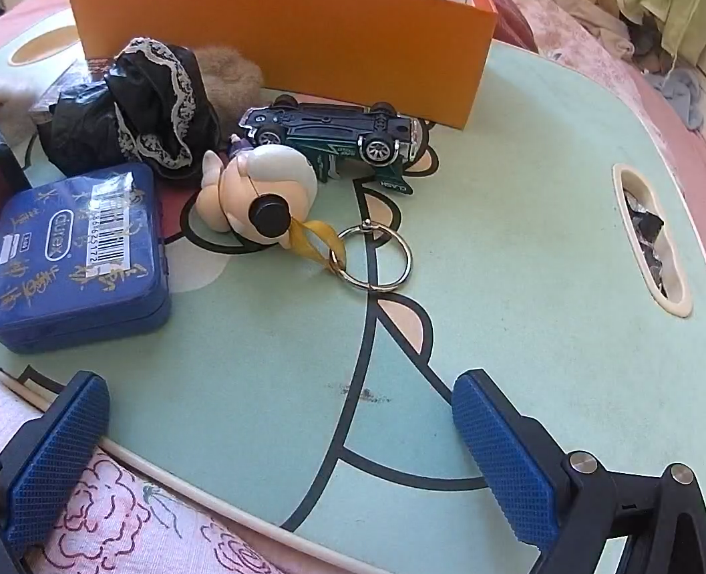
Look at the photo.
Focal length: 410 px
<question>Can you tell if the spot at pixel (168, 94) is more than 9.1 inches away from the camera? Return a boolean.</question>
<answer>False</answer>
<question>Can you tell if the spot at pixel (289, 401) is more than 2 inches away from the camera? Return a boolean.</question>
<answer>True</answer>
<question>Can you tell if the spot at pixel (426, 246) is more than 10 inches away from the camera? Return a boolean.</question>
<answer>False</answer>
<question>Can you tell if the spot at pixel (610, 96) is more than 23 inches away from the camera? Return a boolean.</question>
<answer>False</answer>
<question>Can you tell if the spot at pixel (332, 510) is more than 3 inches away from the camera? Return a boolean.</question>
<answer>True</answer>
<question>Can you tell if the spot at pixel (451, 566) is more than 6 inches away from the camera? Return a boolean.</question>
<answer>False</answer>
